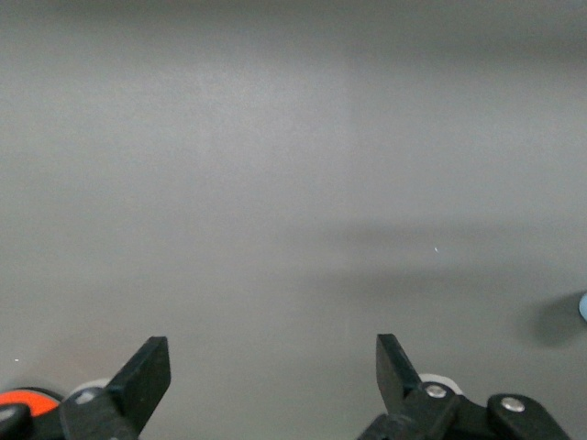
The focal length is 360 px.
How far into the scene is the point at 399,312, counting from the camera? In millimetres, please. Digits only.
565
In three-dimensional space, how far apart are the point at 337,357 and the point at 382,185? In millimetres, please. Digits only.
290
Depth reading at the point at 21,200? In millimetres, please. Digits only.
555
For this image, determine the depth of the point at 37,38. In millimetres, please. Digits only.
508
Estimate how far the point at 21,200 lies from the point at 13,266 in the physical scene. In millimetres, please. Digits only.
113
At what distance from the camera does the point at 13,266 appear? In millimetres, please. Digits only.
577
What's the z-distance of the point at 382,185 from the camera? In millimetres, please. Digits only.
529
